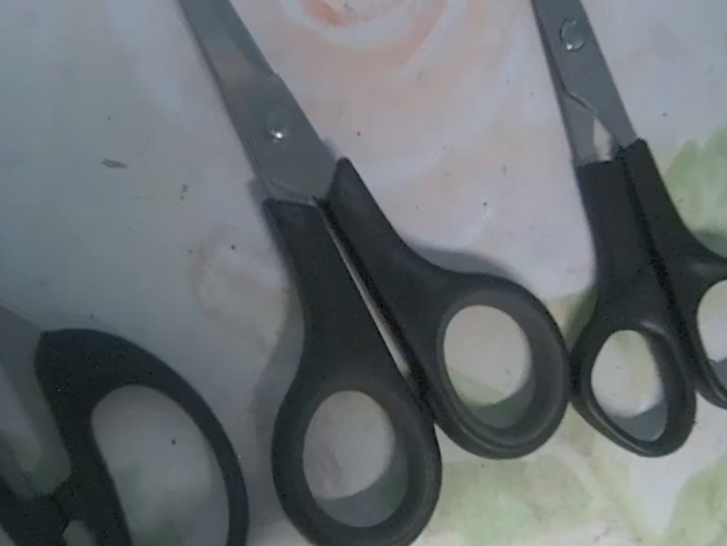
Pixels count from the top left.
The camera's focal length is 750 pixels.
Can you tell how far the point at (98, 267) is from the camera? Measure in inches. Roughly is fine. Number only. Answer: 5
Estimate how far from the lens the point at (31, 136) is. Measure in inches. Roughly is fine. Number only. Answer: 5
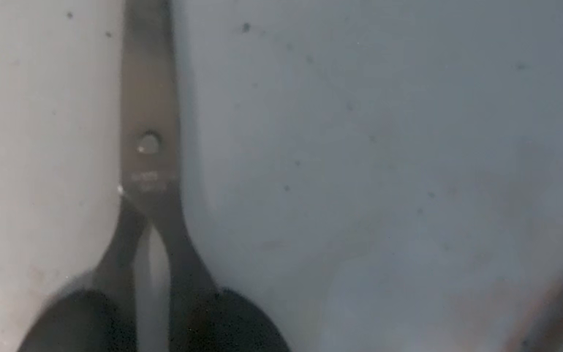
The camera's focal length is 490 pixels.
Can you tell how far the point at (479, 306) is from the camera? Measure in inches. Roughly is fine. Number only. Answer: 4
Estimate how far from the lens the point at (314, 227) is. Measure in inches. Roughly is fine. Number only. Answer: 4
